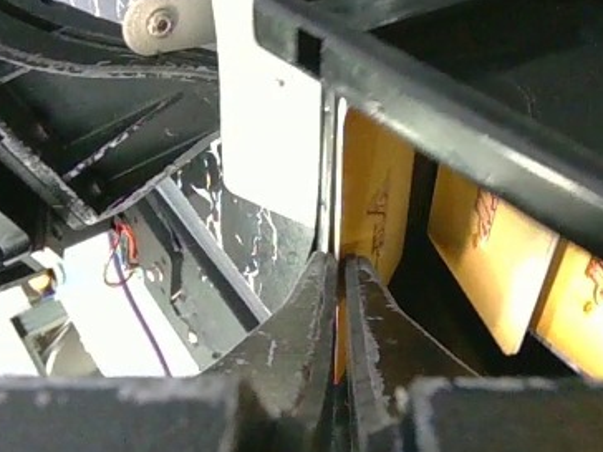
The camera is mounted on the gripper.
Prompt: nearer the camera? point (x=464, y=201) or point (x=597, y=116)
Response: point (x=597, y=116)

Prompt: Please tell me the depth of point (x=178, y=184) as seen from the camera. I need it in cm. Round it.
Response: 41

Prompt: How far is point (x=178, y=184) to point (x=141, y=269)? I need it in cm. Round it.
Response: 14

